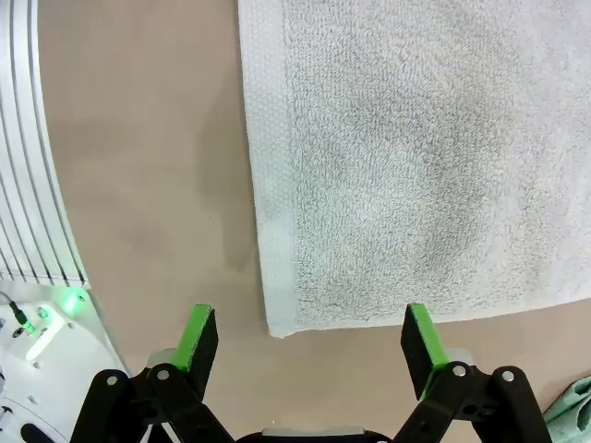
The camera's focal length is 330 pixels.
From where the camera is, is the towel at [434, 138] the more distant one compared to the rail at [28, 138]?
No
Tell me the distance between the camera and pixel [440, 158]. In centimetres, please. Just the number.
13.5
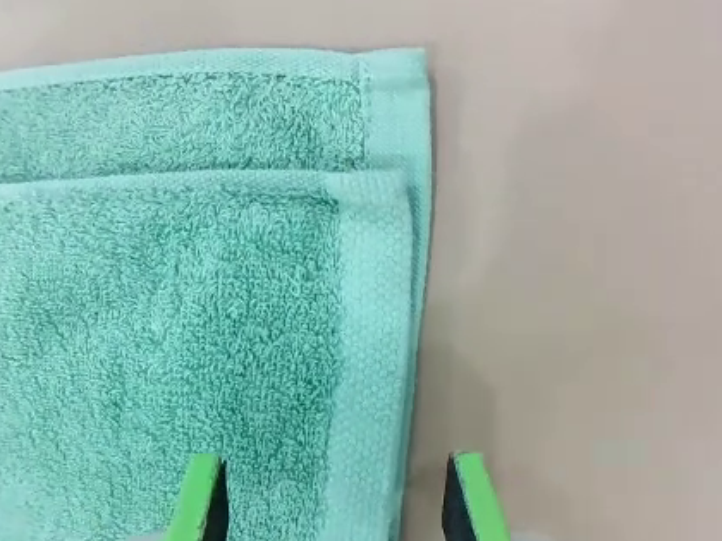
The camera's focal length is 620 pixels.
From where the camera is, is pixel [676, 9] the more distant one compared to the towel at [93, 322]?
No
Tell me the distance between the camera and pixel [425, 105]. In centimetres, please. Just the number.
15.1
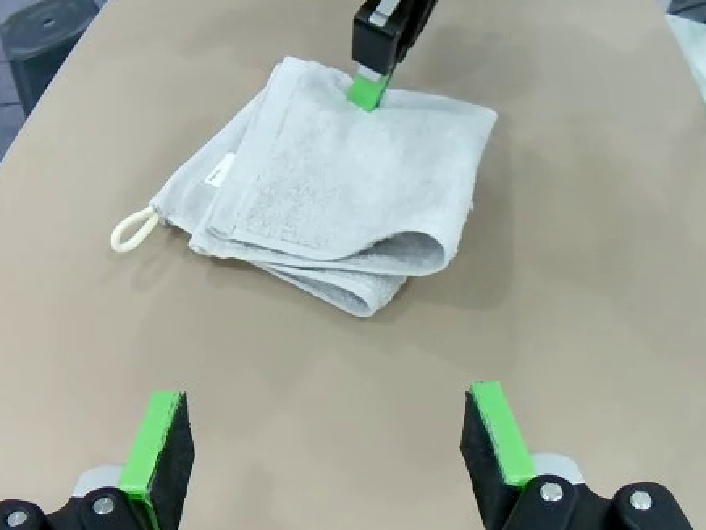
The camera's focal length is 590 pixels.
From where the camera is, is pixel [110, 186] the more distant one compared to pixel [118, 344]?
Yes
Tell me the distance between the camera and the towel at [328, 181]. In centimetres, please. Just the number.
39.5
